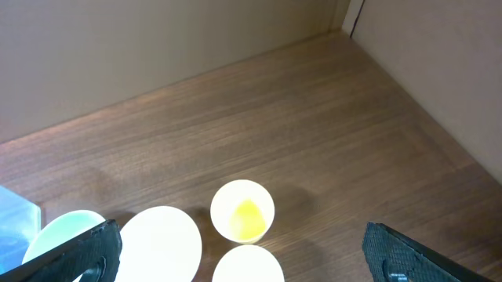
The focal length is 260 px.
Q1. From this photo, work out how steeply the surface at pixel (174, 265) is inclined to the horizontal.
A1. roughly 2°

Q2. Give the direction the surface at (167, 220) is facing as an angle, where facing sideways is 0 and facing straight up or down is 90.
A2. roughly 31°

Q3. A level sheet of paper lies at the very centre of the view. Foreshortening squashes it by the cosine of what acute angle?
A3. roughly 32°

